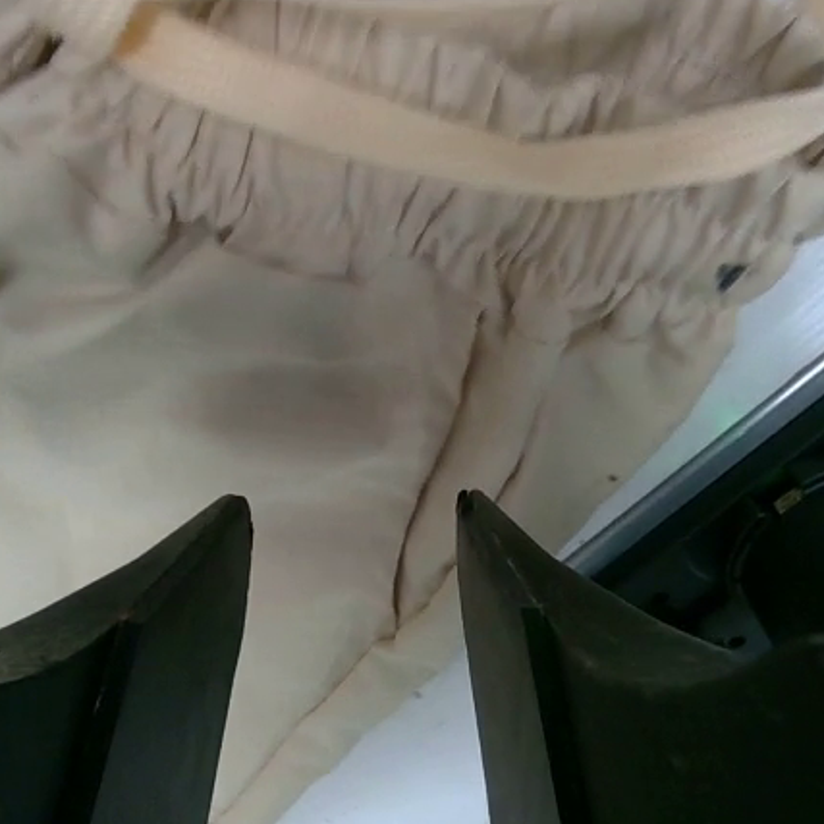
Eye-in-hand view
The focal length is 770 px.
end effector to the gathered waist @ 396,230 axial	67 millimeters.
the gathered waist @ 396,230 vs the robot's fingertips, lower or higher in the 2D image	Higher.
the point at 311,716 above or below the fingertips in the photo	Below.
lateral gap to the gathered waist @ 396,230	Right 9 millimeters.
